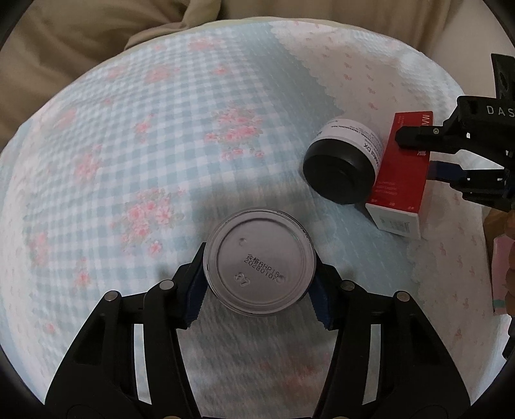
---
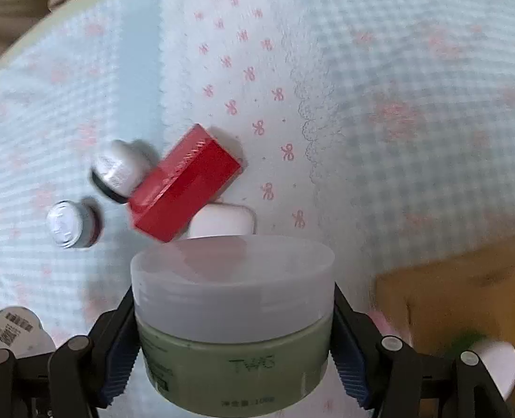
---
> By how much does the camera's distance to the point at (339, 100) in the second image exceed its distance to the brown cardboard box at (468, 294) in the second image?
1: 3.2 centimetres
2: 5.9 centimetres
2
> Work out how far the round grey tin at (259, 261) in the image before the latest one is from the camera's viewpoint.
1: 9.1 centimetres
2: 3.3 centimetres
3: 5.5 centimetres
1
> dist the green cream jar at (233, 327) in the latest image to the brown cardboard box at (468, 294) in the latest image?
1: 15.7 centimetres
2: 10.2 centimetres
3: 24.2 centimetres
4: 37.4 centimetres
3
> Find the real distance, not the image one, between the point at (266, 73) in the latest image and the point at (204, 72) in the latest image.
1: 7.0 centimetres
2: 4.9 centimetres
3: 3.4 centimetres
1
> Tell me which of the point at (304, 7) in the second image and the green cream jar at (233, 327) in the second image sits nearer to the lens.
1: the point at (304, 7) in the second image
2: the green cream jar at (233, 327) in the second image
2
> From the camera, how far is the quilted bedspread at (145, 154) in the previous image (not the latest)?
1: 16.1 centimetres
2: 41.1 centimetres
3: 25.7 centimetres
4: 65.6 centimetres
1
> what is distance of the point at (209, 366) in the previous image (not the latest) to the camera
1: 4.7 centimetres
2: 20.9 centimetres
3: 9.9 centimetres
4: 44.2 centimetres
3
